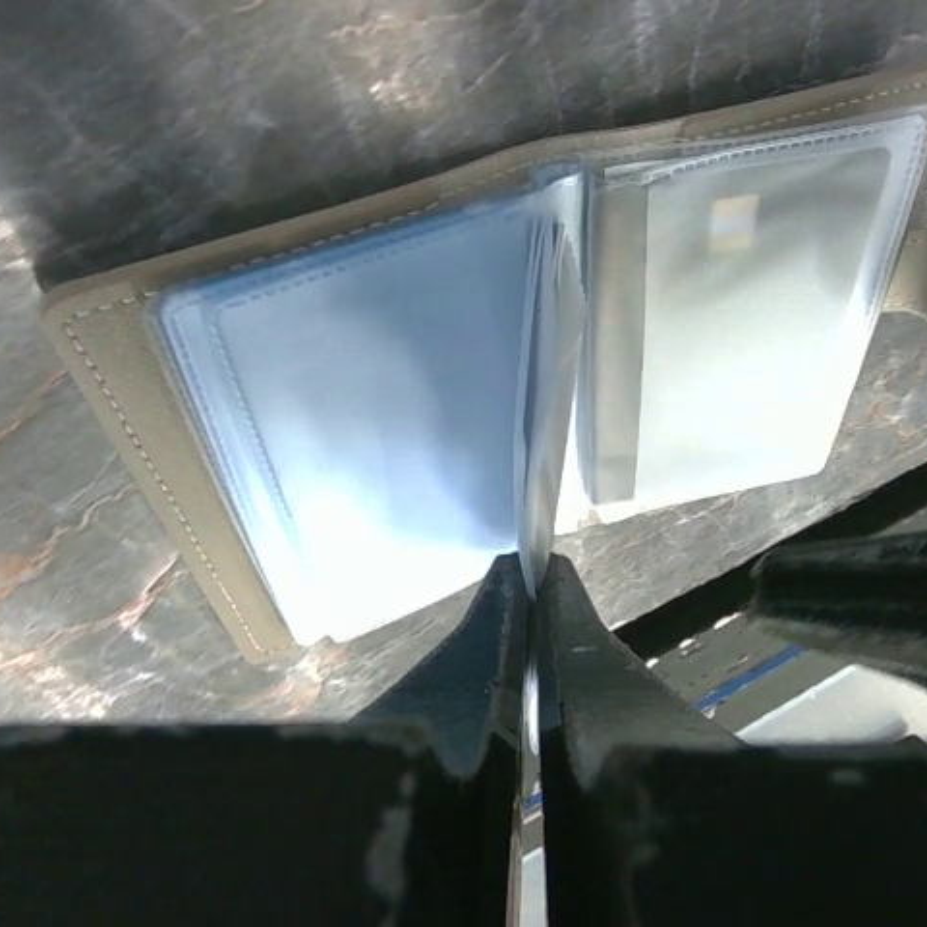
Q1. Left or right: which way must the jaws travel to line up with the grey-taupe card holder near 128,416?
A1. left

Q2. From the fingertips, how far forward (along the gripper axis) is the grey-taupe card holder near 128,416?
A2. ~1.1 cm

